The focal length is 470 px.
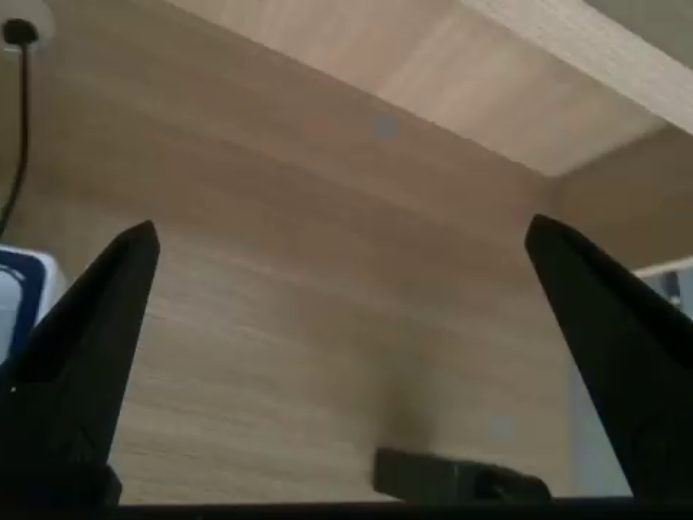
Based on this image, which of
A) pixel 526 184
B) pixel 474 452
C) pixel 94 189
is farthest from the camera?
pixel 526 184

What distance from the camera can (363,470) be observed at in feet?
1.28

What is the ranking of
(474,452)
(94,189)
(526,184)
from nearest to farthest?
(94,189)
(474,452)
(526,184)

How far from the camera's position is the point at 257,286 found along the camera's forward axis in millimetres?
392

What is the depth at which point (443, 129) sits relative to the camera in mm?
541

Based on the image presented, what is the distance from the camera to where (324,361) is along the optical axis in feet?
1.31

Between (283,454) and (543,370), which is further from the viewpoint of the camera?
(543,370)

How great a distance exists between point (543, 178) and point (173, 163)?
0.44 m

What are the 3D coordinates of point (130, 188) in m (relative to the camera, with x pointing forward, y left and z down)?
(0.361, 0.173, -0.057)

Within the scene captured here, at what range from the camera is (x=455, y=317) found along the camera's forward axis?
0.48 metres

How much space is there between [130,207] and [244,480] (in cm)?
22.7

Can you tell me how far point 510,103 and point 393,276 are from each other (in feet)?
0.72

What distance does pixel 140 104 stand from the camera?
382 mm

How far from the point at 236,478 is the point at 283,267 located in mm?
171

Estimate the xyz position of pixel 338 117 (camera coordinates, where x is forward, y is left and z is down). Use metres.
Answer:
(0.476, 0.009, -0.144)

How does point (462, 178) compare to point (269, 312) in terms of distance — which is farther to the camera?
point (462, 178)

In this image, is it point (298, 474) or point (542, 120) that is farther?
point (542, 120)

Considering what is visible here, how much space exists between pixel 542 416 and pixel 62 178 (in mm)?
495

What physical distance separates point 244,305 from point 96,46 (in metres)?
0.25

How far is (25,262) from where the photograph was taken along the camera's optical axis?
0.847 feet

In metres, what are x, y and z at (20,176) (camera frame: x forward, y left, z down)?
(0.324, 0.240, -0.061)

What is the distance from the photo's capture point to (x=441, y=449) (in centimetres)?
42.9

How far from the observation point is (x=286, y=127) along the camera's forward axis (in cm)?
44.5
